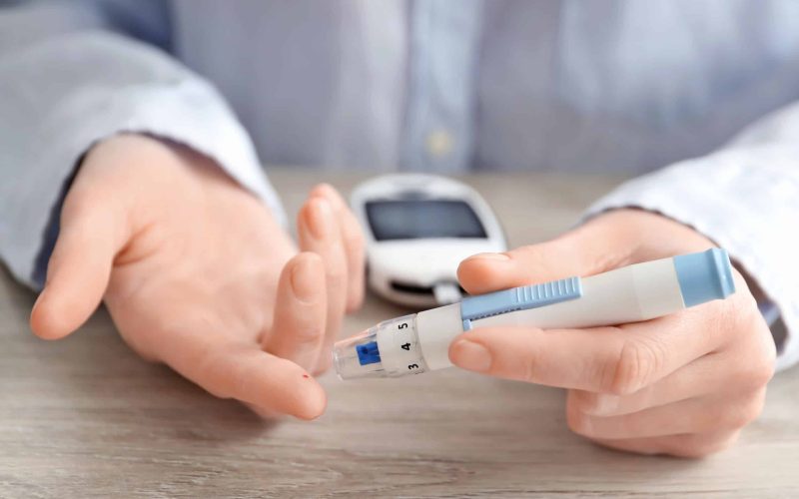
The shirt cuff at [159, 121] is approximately 91 mm in width.
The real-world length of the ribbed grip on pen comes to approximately 34 mm.
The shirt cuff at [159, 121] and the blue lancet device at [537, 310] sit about 195 mm from each other.
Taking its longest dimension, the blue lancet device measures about 109 mm.
